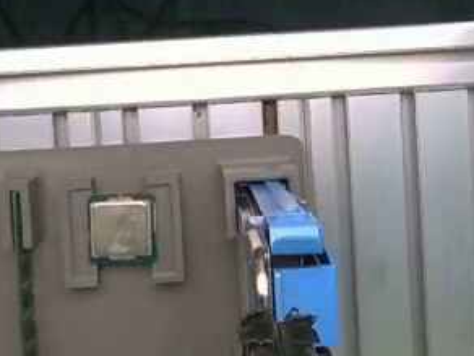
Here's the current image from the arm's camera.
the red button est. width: Not visible.
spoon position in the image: No spoon in this image.
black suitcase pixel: Not in the image.
processor chip (x, y): [122, 226]
